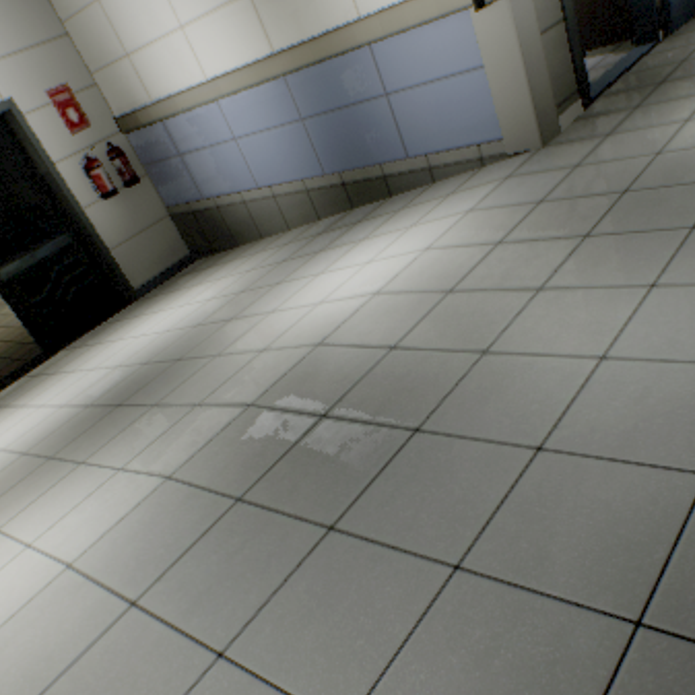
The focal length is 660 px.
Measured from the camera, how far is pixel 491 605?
5.13ft

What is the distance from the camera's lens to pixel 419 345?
9.59 ft

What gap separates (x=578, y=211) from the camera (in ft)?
11.5

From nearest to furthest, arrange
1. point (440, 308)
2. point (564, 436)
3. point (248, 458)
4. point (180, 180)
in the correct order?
point (564, 436) < point (248, 458) < point (440, 308) < point (180, 180)

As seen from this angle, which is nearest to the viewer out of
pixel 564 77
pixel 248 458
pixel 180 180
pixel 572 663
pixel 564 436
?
pixel 572 663

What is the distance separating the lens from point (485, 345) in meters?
2.69

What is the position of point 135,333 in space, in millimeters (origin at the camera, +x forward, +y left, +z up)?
(6217, 1895, 88)

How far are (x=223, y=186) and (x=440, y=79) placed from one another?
310cm

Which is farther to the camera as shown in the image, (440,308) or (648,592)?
(440,308)

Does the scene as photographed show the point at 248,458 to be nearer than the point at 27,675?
No

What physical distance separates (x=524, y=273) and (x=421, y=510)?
156 cm

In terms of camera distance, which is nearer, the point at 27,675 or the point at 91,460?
the point at 27,675

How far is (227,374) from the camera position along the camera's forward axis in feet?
12.1

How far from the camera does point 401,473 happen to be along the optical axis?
85.9 inches

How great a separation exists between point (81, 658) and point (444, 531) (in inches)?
47.3

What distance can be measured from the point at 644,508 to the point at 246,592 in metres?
1.19

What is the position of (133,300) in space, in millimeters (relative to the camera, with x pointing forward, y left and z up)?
(8030, 2454, 494)

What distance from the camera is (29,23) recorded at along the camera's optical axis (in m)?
7.31

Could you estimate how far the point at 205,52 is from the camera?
253 inches

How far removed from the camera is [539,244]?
3.35 m

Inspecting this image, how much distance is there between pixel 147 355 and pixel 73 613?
3034 millimetres

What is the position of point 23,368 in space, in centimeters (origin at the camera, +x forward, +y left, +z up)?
(746, 346, -28)

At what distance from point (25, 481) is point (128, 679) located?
225 cm
